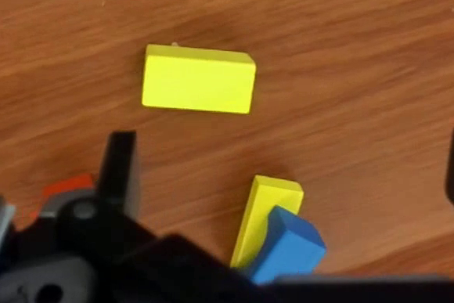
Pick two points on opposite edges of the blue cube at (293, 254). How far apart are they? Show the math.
Actual span ≈ 3.4 cm
Opposite edges: (264, 243), (317, 264)
Apparent span = √((317 - 264)² + (264 - 243)²) = 57 px
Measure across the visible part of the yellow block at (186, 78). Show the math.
Actual span ≈ 5.6 cm
Opposite edges: (144, 75), (252, 83)
Apparent span = √((252 - 144)² + (83 - 75)²) = 108 px
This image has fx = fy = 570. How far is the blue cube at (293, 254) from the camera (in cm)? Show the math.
Depth = focal length × actual span / apparent span = 570 × 3.4 / 57 = 34.0 cm
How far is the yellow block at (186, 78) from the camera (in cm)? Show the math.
Depth = focal length × actual span / apparent span = 570 × 5.6 / 108 = 29.6 cm
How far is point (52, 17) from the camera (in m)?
0.328
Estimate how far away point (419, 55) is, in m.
0.350
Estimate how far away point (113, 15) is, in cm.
33.0
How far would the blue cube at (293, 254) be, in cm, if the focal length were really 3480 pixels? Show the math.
Depth = focal length × actual span / apparent span = 3480 × 3.4 / 57 = 207.6 cm
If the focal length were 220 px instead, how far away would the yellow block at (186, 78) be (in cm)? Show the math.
Depth = focal length × actual span / apparent span = 220 × 5.6 / 108 = 11.4 cm
